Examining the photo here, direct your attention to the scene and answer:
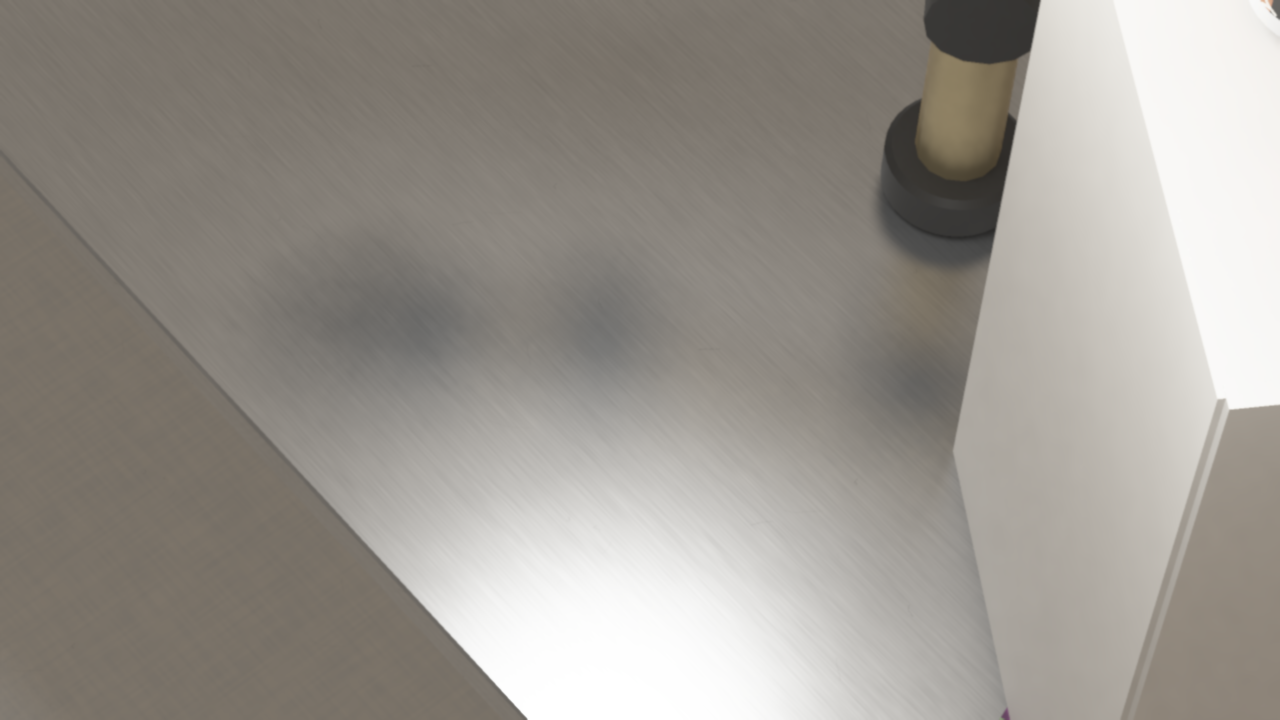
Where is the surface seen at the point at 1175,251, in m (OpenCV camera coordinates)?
(0.224, -0.045, 1.523)

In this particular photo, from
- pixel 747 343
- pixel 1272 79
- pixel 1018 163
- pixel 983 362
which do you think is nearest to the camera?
pixel 1272 79

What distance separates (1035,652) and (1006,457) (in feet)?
0.344

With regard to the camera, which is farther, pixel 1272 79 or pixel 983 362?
pixel 983 362

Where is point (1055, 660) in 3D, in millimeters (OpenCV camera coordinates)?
(210, 152, 1847)

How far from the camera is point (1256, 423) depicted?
148.7 centimetres

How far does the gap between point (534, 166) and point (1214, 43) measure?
674mm

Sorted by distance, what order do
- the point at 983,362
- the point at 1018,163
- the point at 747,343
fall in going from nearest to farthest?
the point at 1018,163 < the point at 983,362 < the point at 747,343

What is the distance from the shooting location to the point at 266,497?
311.8cm

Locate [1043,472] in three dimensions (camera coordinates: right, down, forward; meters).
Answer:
(0.203, 0.056, 1.832)

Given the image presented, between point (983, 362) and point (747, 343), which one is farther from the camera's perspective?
point (747, 343)

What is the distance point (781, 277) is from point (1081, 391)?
0.433 m

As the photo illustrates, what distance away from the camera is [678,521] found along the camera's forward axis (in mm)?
2044

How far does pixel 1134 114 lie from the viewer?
1.571 m

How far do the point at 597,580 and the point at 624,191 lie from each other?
0.266 metres

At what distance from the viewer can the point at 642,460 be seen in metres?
2.065

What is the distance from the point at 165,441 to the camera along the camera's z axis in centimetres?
314.5

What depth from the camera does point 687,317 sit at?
211.9 cm

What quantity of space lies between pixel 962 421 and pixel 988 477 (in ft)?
0.221

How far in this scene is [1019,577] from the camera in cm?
191.9

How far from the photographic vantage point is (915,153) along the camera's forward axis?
7.038 ft

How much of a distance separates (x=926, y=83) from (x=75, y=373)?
50.39 inches
